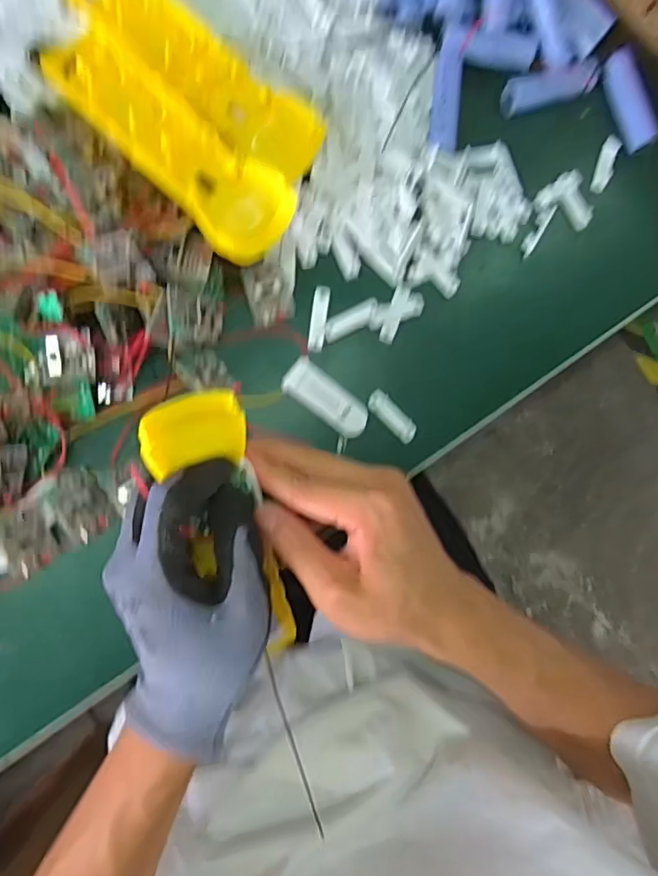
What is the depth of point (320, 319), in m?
0.352
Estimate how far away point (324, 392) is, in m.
0.347
